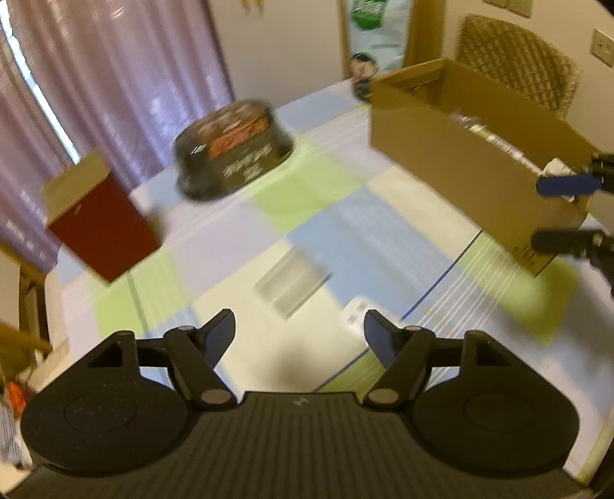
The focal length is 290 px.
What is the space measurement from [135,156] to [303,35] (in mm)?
974

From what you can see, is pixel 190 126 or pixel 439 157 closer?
pixel 439 157

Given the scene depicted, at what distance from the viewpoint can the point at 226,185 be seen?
41.0 centimetres

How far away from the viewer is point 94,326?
31.3cm

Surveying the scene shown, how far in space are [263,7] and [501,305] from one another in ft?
3.15

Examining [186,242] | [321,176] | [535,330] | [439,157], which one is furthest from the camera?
[321,176]

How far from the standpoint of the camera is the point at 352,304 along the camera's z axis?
0.30m

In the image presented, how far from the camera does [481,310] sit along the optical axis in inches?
10.84

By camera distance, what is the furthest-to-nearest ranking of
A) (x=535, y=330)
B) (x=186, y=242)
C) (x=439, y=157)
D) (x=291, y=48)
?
1. (x=291, y=48)
2. (x=186, y=242)
3. (x=439, y=157)
4. (x=535, y=330)

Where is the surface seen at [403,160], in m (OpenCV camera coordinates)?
(0.155, -0.128, 0.401)

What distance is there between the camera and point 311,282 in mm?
326

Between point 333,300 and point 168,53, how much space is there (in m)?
1.25

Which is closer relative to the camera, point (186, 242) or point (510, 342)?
point (510, 342)

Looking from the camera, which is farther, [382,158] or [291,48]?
[291,48]

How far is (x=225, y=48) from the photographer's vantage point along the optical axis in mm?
1010

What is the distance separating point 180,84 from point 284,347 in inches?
50.01

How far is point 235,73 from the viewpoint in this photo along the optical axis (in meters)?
1.10

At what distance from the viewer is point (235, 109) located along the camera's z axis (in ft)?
1.32

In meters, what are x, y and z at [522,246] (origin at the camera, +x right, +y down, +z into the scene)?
(0.278, 0.001, 0.279)

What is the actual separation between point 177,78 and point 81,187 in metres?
1.09

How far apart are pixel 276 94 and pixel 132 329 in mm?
941

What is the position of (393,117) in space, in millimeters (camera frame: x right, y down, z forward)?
(130, -180, 360)

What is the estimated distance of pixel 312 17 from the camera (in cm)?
56.2
